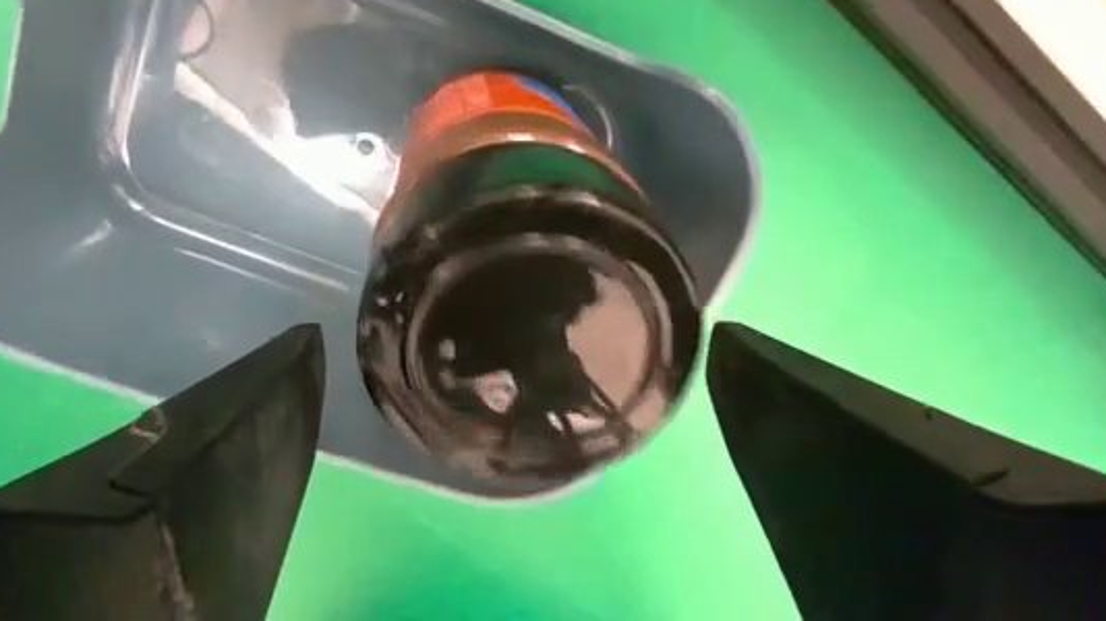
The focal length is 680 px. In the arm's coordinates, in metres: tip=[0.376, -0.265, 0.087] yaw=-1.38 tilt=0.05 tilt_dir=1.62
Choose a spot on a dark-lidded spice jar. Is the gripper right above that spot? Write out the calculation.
Dark-lidded spice jar: pixel (533, 342)
Where the gripper would land: (535, 359)
Offset right in the image ≈ -0.002 m
Offset up in the image ≈ 0.016 m
Image right, in the arm's axes = (cos(yaw), sin(yaw)) = (cos(-1.38), sin(-1.38)) = (0.190, -0.982)
Image up, in the arm's axes = (-sin(yaw), cos(yaw)) = (0.982, 0.190)
Move = offset right × image right + offset up × image up = -0.002 × (0.190, -0.982) + 0.016 × (0.982, 0.190) = (0.015, 0.005) m
New position = tip + move = (0.376, -0.265) + (0.015, 0.005) = (0.391, -0.260) m
Distance to move = √(0.015² + 0.005²) = 0.016 m
Lined up (within 0.02 m)? 0.016 < 0.02, so yes
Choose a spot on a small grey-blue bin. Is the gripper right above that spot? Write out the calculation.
Small grey-blue bin: pixel (61, 187)
Where the gripper would land: (535, 359)
Offset right in the image ≈ -0.112 m
Offset up in the image ≈ 0.012 m
Image right, in the arm's axes = (cos(yaw), sin(yaw)) = (cos(-1.38), sin(-1.38)) = (0.190, -0.982)
Image up, in the arm's axes = (-sin(yaw), cos(yaw)) = (0.982, 0.190)
Move = offset right × image right + offset up × image up = -0.112 × (0.190, -0.982) + 0.012 × (0.982, 0.190) = (-0.009, 0.112) m
New position = tip + move = (0.376, -0.265) + (-0.009, 0.112) = (0.367, -0.153) m
Distance to move = √((-0.009)² + 0.112²) = 0.112 m
Lined up (within 0.02 m)? 0.112 ≥ 0.02, so no
